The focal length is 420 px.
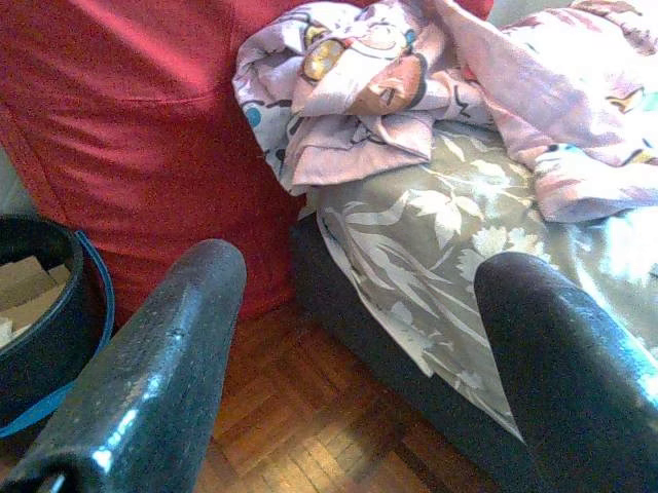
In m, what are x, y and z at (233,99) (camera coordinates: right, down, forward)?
(-0.145, -0.220, 0.625)

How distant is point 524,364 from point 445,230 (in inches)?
15.48

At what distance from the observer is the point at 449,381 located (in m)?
0.55

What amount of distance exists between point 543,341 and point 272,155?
56.4 cm

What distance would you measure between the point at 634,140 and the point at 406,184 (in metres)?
0.23

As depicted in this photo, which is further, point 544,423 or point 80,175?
point 80,175

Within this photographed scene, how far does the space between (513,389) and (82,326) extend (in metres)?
0.63

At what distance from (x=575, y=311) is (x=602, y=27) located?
99.4 centimetres

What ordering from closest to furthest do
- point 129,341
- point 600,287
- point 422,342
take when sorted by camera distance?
point 129,341, point 600,287, point 422,342

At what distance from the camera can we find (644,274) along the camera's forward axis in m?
0.37

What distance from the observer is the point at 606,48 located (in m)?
0.72

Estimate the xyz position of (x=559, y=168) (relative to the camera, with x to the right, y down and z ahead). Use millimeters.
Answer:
(227, -76, 411)

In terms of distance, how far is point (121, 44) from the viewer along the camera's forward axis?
0.48 m

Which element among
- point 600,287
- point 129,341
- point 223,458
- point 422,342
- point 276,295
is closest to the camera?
point 129,341

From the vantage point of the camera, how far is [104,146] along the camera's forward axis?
555 mm

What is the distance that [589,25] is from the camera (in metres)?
0.83

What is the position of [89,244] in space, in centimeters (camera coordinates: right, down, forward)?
(-36.6, -0.1, 63.2)

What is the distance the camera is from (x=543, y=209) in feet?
1.34

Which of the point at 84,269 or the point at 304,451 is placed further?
the point at 304,451

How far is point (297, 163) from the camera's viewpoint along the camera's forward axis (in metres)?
0.53

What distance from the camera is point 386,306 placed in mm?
583

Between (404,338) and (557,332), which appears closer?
(557,332)

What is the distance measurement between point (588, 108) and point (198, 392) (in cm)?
50.5
